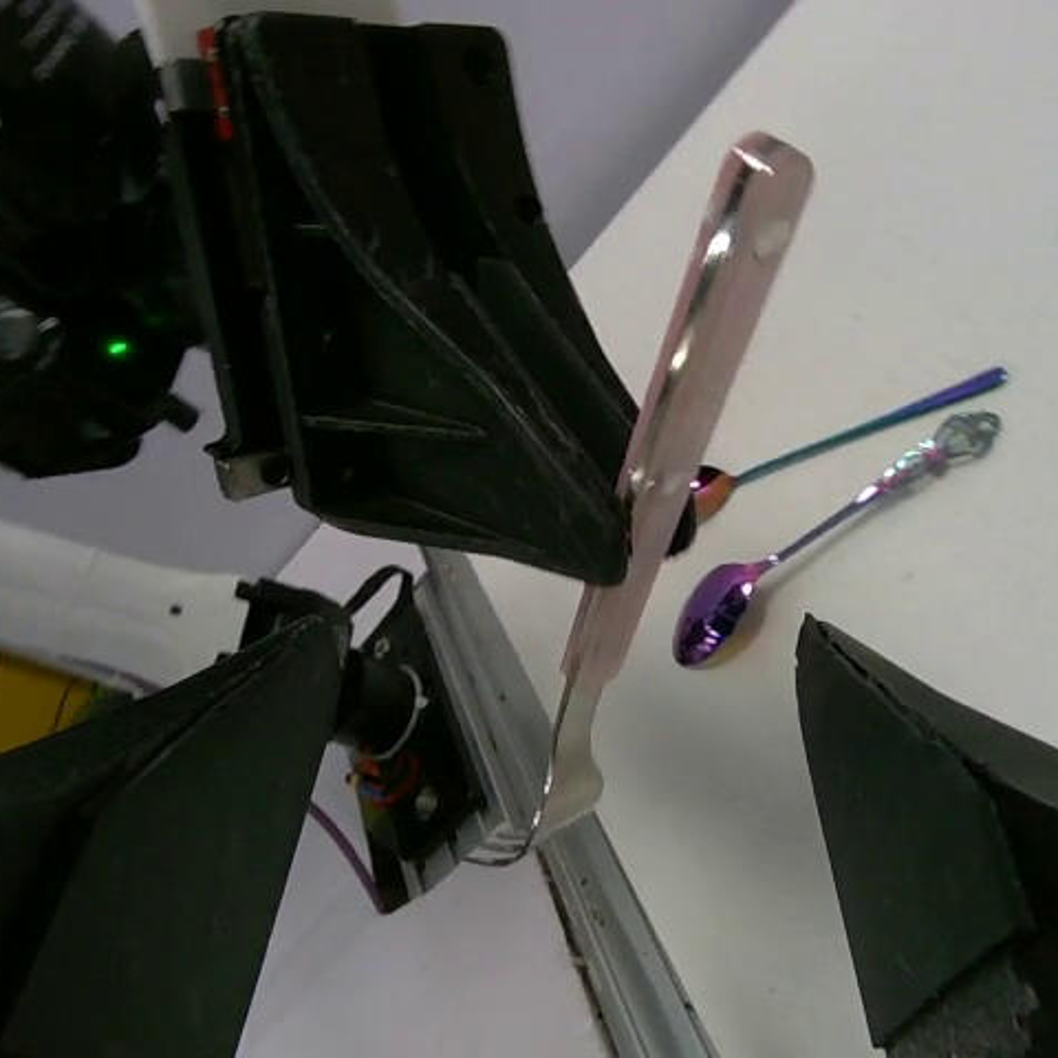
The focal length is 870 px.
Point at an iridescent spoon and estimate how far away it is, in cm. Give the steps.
Pixel: (717, 607)
Endpoints: (672, 643), (981, 412)
Apparent span = sqrt((981 - 672)^2 + (643 - 412)^2) = 386 px
Physical span: about 19.5 cm
Distance from the camera = focal length * physical span / apparent span = 870 * 19.5 / 386 = 44.0 cm
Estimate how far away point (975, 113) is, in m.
0.505
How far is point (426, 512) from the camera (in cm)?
18.5
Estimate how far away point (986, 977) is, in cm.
7.7
